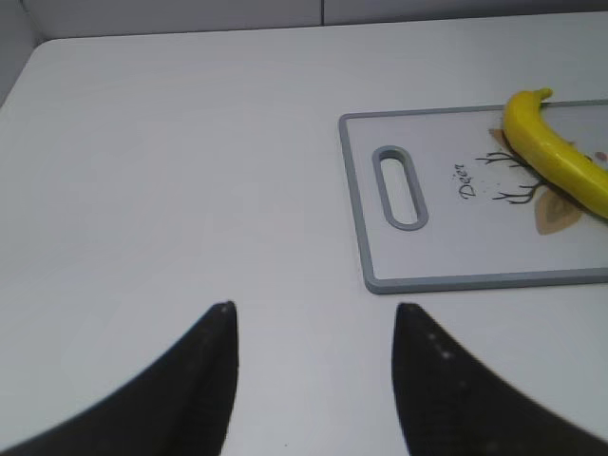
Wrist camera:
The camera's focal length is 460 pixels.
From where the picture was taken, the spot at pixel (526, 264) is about 39.1 centimeters away.
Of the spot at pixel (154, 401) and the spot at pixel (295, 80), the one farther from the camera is the spot at pixel (295, 80).
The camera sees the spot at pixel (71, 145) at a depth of 50.6 centimeters.
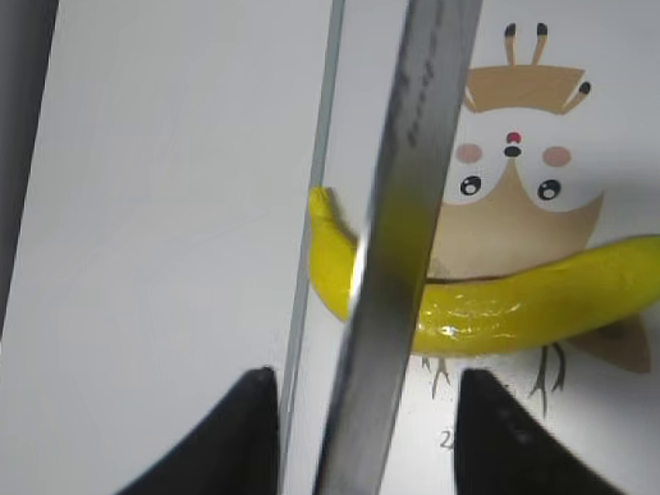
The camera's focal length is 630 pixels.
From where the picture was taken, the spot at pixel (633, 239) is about 27.1 centimeters away.
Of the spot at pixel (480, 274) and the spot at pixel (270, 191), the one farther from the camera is the spot at pixel (270, 191).
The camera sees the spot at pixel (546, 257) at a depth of 29.9 centimeters.
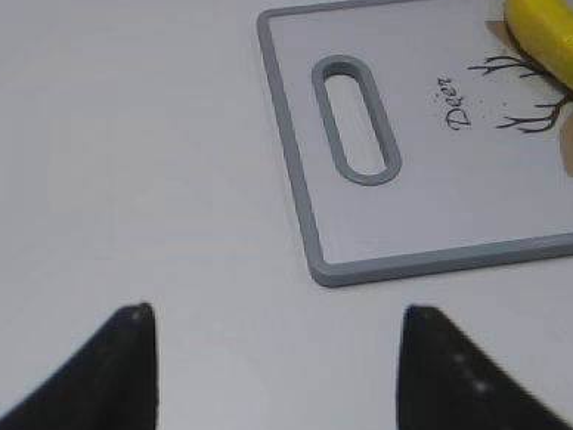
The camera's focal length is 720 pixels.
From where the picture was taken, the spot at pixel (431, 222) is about 40.6 centimeters away.
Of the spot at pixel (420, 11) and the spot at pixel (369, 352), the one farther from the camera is the spot at pixel (420, 11).
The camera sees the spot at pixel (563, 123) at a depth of 45.0 centimeters.
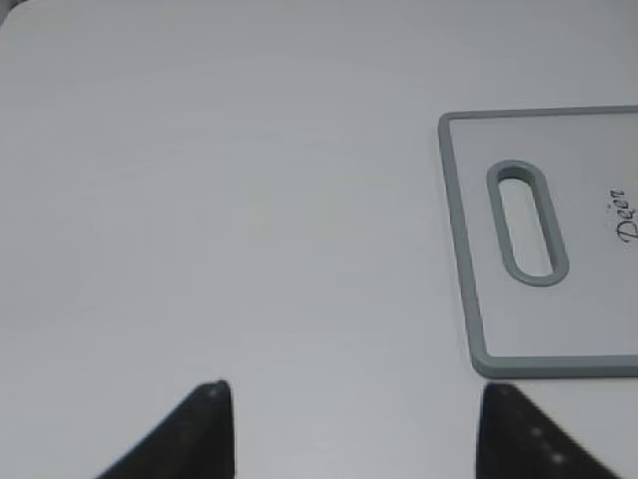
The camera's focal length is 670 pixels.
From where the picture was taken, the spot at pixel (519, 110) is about 51.2 centimeters away.
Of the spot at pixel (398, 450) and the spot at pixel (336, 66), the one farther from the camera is the spot at pixel (336, 66).
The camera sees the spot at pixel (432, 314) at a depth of 40.4 centimeters.
